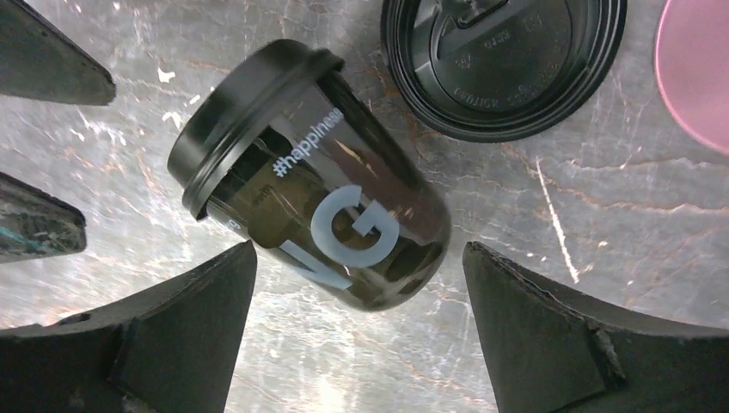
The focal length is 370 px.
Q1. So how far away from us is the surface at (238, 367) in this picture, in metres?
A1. 0.254 m.

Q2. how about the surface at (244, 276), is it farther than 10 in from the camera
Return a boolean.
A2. False

